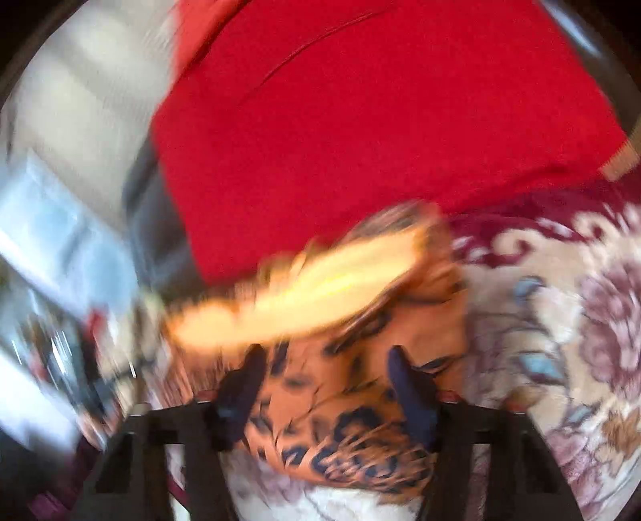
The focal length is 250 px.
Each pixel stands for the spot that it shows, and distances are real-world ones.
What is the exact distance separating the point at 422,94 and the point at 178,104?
0.47m

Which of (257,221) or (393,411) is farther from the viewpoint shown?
(257,221)

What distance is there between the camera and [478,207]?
8.48 inches

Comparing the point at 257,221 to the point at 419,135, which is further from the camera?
the point at 257,221

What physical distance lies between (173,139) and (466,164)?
53.8 cm

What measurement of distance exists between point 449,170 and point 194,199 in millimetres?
441

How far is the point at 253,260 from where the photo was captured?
16.07 inches

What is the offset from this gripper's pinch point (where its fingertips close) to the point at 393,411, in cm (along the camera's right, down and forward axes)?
(4.5, 5.0, 1.4)

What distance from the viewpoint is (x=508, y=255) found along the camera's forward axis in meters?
0.18

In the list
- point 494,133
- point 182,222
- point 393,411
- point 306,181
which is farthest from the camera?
point 182,222

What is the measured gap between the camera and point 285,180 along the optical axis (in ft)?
1.06

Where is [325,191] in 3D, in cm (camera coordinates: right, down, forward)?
(0.2, -11.6, 30.0)

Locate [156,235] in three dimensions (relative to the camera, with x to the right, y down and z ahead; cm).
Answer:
(-46.3, -13.0, 55.7)

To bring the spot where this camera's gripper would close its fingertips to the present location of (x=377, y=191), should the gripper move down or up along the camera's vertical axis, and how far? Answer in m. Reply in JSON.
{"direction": "up", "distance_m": 0.141}

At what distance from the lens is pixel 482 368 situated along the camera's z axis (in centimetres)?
15.5

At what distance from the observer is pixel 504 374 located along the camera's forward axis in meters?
0.14

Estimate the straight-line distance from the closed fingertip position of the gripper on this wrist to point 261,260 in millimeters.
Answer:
298

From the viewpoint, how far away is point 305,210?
0.33 metres

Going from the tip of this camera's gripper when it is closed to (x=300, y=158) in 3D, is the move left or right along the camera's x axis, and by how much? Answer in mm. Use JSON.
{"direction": "left", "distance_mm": 33}

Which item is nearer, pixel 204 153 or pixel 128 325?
pixel 204 153

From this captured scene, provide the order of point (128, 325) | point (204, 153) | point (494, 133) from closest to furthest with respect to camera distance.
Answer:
point (494, 133), point (204, 153), point (128, 325)

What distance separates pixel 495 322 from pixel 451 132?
0.19 metres

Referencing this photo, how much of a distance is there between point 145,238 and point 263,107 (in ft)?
1.89

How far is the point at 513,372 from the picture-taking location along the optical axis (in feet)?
0.44

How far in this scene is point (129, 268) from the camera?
104.3 cm

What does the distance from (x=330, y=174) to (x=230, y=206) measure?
19.5cm

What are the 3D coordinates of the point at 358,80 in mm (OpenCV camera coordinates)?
(40, -238, 217)
